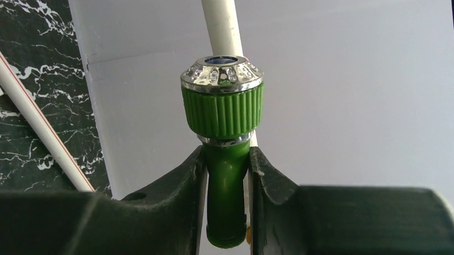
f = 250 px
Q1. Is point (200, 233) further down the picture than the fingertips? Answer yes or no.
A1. Yes.

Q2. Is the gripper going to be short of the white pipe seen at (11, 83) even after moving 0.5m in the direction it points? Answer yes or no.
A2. No

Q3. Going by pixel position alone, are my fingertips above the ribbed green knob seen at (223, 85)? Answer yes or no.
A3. No.

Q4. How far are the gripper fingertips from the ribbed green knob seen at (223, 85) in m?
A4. Close to 0.057m.

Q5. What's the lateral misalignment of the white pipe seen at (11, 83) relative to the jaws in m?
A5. Roughly 0.355m left for the white pipe seen at (11, 83).

